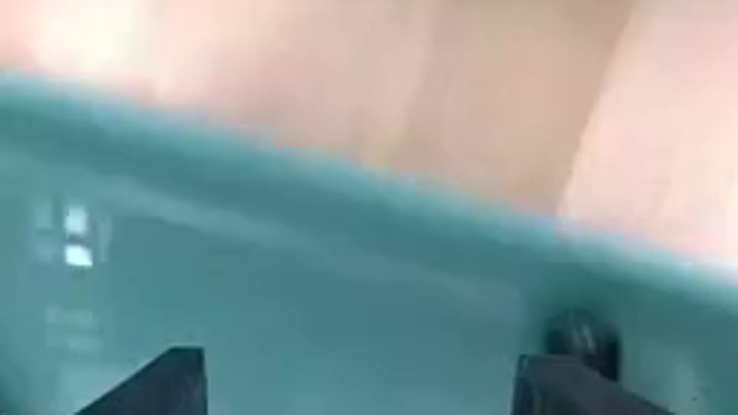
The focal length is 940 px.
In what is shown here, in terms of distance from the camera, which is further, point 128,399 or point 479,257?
point 479,257

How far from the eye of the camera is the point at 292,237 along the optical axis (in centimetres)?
17.5

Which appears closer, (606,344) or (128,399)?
(128,399)

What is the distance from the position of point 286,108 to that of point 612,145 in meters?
0.07

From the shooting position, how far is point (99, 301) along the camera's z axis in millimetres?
171

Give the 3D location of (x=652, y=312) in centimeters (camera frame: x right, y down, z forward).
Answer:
(5.4, 2.0, 18.3)

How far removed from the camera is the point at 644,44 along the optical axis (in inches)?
7.41

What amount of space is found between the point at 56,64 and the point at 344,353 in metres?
0.08

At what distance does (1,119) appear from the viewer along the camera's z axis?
156 millimetres

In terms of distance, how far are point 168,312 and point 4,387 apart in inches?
1.34

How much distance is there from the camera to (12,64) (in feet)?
0.55

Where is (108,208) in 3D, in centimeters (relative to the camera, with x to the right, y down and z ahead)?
(-4.8, 0.0, 16.9)

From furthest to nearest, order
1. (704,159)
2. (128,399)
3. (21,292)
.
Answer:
(704,159), (21,292), (128,399)

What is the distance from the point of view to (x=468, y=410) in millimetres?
185

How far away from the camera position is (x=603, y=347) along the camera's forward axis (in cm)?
18.3

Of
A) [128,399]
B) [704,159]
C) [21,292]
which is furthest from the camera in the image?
[704,159]

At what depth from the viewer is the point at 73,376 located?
172mm

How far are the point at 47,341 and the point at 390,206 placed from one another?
6.9 centimetres

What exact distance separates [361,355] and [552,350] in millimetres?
37

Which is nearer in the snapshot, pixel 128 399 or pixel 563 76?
pixel 128 399

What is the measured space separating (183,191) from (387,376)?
53 millimetres

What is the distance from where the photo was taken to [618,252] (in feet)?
0.62

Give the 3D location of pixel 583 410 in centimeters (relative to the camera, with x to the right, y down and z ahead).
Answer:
(2.0, 1.9, 8.9)
